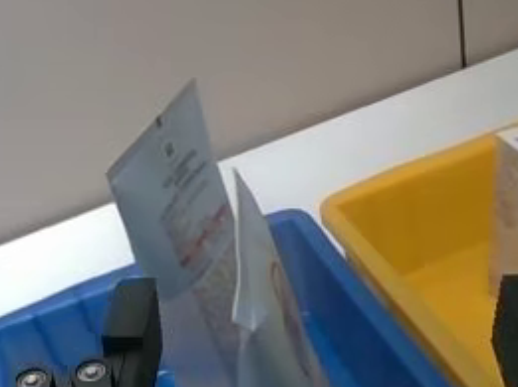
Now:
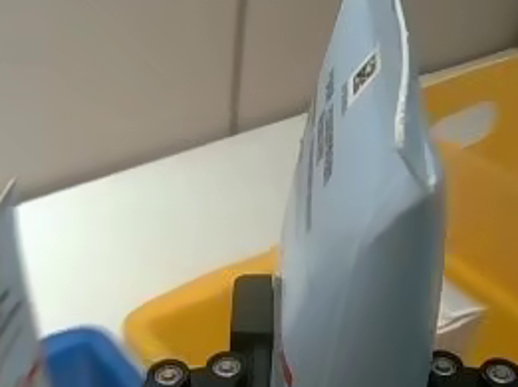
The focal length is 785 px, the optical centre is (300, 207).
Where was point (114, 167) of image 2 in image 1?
[349, 105]
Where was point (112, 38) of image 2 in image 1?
out of view
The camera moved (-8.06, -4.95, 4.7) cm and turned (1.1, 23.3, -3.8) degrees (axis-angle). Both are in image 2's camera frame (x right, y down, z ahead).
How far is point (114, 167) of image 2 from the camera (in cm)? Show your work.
Match in image 1: (349, 105)
Lens distortion: small
Without the rotation = (349, 105) rotated by (-1.1, -23.3, 3.8) degrees = (26, 108)
Parallax in x = 26 - 114 = -88 px
Pixels from centre = 26 - 300 = -274 px
Depth = (focal length × move right - pixels from centre × move ahead) / parallax = (785 × (-8.06) - (-274) × 4.7) / (-88) = (-6327.1 - (-1287.8)) / (-88) = -5039.3 / (-88) = 57.3 cm
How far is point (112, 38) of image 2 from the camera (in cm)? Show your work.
Match in image 1: out of view, so can't triangulate
Depth ≈ 51.1 cm
